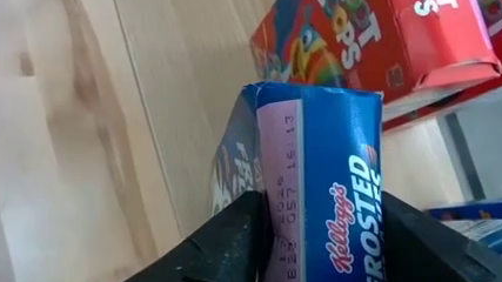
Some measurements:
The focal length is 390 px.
> Along the direction of approach, how far does the red carton at x=373, y=25 lie ahead of the tips?
Options: 1.1 cm | 2.2 cm | 4.5 cm | 0.5 cm
4.5 cm
> L/R offset to the blue cereal box at x=299, y=145 from the tips?
Left by 0.8 cm
> Looking down from my wrist, is the red carton at x=373, y=25 off to my left?
Options: Yes | No
No
> Tell me whether the blue cereal box at x=299, y=145 is above or below the gripper axis in the wrist view, and how far.
Options: down by 2.5 cm | up by 2.5 cm
up by 2.5 cm
